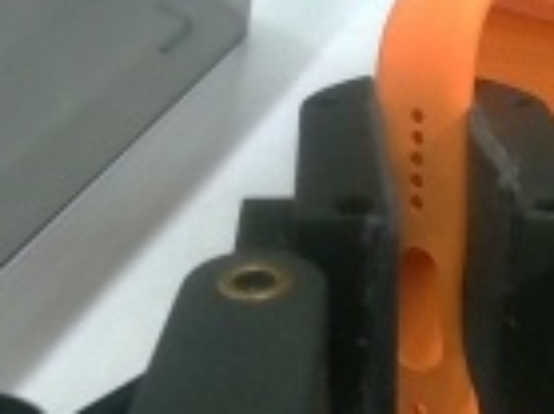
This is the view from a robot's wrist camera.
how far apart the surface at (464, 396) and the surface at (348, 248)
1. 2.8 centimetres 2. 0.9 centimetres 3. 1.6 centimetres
1. 2.8 centimetres
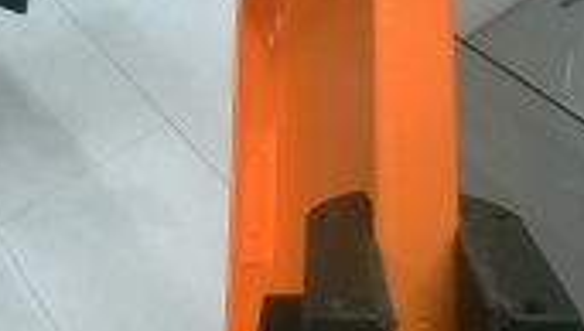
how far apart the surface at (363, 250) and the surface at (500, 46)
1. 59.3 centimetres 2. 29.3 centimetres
2. 29.3 centimetres
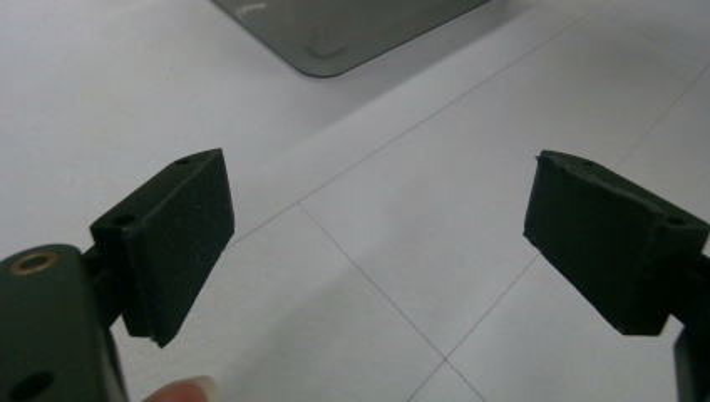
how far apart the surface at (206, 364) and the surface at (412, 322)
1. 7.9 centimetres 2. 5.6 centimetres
1. 7.9 centimetres
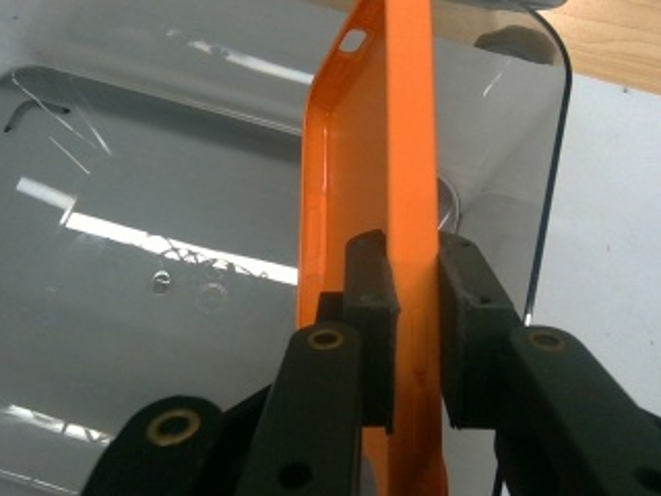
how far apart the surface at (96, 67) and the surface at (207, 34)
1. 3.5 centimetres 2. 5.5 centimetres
2. 5.5 centimetres
